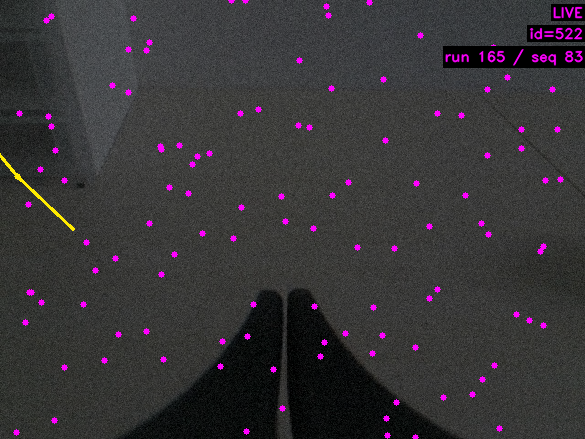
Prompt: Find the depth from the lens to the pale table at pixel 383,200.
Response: 455 millimeters

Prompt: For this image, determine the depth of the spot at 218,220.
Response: 419 millimeters

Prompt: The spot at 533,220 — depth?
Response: 440 millimeters

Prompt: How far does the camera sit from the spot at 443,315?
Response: 341 millimeters

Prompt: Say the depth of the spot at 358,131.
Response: 574 millimeters

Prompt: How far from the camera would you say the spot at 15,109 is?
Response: 413 millimeters

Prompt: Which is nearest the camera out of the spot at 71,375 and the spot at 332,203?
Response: the spot at 71,375

